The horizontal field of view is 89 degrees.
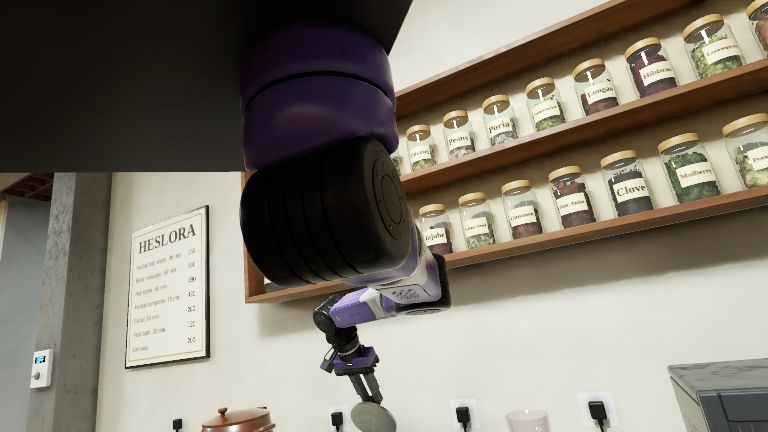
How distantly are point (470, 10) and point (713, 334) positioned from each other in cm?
119.9

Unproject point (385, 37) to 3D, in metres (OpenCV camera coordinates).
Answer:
(0.001, -0.165, 0.358)

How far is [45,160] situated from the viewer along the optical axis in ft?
1.58

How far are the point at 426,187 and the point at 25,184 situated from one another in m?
3.57

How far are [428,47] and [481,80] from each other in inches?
11.77

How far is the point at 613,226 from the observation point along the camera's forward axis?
912 millimetres

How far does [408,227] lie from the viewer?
0.37 m

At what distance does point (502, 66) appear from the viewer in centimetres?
118.9

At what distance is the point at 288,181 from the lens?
12.19 inches

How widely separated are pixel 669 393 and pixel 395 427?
0.66 metres

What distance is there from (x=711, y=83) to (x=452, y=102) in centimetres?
68.4

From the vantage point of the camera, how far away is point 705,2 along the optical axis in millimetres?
1034

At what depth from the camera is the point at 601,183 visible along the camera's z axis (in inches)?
42.05

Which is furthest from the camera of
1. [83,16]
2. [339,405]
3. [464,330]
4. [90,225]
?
[90,225]

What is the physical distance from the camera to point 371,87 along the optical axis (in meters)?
0.33

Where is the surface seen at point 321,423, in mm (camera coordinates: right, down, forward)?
(-216, 716, 1341)

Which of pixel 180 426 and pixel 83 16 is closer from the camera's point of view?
pixel 83 16

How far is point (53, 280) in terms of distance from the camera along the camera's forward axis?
2.03m

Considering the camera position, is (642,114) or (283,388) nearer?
(642,114)

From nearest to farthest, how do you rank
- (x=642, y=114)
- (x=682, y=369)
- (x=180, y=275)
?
(x=682, y=369)
(x=642, y=114)
(x=180, y=275)

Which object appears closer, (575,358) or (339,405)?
(575,358)

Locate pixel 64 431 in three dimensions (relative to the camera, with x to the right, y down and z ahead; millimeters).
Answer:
(-1491, 1005, 1813)

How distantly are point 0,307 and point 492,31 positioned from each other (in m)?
3.98
